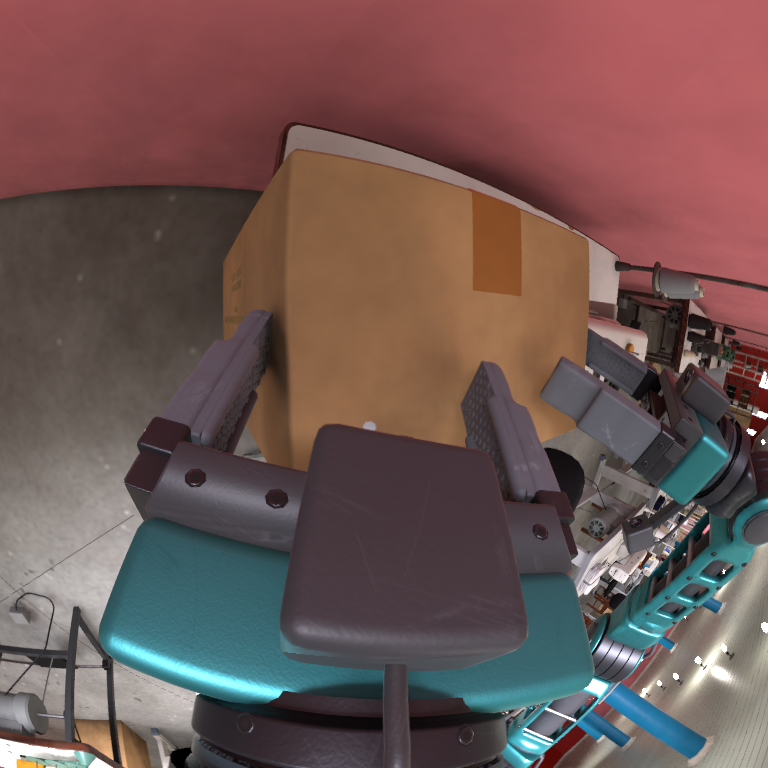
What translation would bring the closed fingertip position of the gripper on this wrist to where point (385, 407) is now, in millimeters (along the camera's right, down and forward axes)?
(5, 21, 1)

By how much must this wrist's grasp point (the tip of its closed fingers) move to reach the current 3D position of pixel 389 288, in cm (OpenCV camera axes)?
(0.7, -3.1, -0.9)

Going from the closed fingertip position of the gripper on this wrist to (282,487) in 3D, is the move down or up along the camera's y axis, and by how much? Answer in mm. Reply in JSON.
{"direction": "down", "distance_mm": 32}

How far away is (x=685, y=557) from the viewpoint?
0.217 m

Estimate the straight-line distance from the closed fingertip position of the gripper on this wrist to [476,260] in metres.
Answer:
0.078

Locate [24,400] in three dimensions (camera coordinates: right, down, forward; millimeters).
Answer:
(-1248, 57, 752)

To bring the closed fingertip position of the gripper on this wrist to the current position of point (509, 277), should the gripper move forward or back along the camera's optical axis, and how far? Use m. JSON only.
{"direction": "forward", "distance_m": 0.029}

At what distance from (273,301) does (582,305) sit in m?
0.223

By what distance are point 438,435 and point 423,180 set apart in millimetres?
129

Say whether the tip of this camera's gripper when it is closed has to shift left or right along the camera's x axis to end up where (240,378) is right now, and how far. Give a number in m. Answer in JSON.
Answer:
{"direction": "left", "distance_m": 0.042}

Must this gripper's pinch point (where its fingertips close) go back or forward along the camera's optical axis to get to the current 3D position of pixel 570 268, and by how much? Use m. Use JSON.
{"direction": "forward", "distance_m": 0.063}

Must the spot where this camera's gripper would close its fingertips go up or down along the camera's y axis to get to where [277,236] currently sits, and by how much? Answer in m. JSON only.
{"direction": "up", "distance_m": 0.052}

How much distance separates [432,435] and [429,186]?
125mm

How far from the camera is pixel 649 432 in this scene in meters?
0.155

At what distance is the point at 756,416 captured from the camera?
7.399 metres

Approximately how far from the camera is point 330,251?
0.133 metres

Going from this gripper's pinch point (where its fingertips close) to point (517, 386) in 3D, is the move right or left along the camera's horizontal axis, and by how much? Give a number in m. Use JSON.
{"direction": "right", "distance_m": 0.088}

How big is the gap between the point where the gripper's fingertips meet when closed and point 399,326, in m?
0.020

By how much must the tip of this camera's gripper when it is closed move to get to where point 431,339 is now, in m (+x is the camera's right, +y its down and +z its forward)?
(0.028, -0.011, 0.008)

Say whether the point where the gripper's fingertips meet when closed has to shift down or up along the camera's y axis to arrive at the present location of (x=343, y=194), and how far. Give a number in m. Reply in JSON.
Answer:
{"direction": "up", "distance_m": 0.068}
